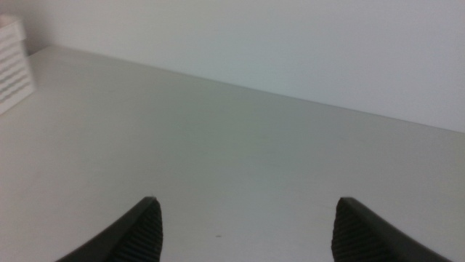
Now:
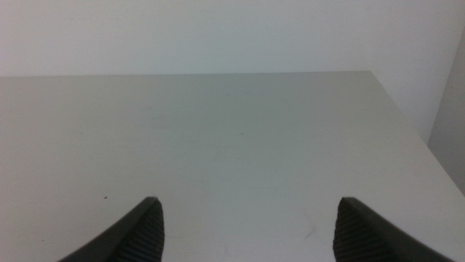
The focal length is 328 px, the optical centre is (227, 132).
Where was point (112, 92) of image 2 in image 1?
[233, 107]
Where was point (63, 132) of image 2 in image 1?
[190, 147]
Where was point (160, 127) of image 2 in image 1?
[273, 165]
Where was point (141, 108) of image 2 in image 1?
[258, 134]
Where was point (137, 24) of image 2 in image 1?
[270, 47]
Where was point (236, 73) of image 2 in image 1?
[357, 109]
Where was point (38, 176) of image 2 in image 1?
[169, 194]
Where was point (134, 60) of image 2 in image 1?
[257, 76]
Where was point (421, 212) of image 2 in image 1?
out of view
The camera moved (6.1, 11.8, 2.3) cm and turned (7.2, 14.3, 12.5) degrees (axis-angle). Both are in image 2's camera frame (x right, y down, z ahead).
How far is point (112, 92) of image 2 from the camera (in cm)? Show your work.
Match in image 1: (233, 107)
Lens distortion: small
Corrected for the turn = (233, 107) rotated by (-7.2, -14.3, -12.5) degrees = (149, 156)
Shift in y = 156 − 92 = 64 px
Pixels from centre = 156 − 132 = 24 px
Depth = (focal length × move down − pixels from centre × move ahead) / shift = (328 × 11.8 − 24 × 2.3) / 64 = (3870.4 − 55.2) / 64 = 3815.2 / 64 = 59.6 cm
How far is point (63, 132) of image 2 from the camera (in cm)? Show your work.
Match in image 1: (190, 147)
Lens distortion: small
Corrected for the turn = (190, 147) rotated by (-7.2, -14.3, -12.5) degrees = (111, 209)
Shift in y = 209 − 132 = 77 px
Pixels from centre = 209 − 132 = 77 px
Depth = (focal length × move down − pixels from centre × move ahead) / shift = (328 × 11.8 − 77 × 2.3) / 77 = (3870.4 − 177.1) / 77 = 3693.3 / 77 = 48.0 cm
